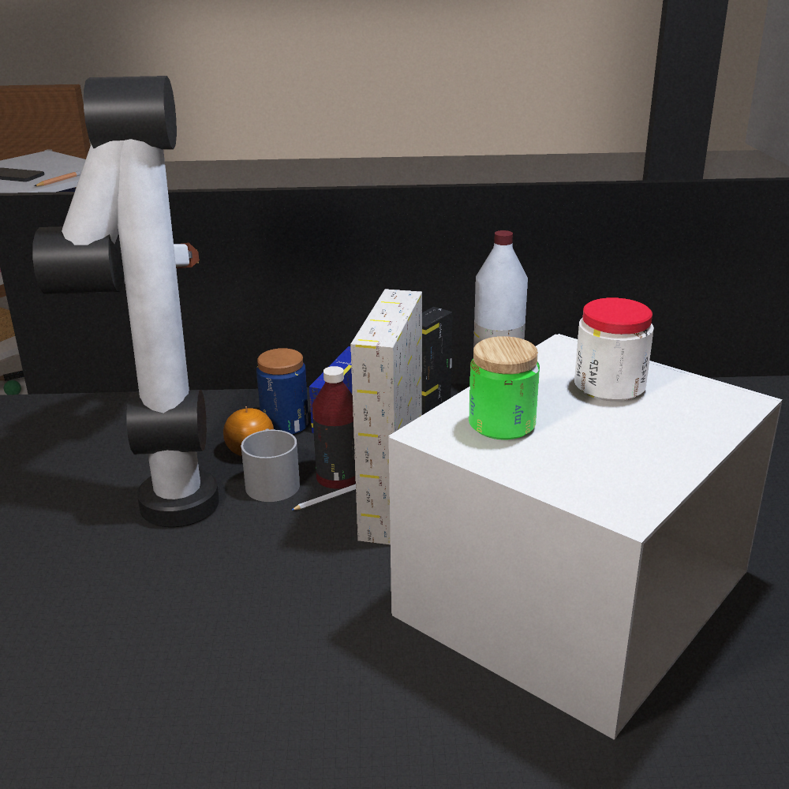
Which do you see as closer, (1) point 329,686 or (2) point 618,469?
(2) point 618,469

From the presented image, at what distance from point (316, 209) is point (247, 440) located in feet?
2.189

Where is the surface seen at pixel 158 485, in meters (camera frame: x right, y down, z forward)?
(-0.342, 0.132, 1.351)

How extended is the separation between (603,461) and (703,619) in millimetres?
301

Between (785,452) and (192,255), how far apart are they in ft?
3.282

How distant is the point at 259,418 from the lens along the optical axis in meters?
1.493

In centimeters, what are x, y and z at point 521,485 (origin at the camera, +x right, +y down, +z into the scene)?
(13.1, 9.5, 96.8)

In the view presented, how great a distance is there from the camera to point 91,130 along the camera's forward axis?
114.3cm

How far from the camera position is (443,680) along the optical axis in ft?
3.543

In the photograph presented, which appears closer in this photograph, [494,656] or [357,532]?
[494,656]

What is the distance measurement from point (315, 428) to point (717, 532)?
590mm

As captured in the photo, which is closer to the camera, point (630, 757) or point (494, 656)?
point (630, 757)

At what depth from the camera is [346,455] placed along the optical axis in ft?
4.636

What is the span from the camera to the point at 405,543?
1.108m

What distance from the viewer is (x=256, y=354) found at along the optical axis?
2.060 m

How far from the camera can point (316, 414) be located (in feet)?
4.556

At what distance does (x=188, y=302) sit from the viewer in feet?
6.554
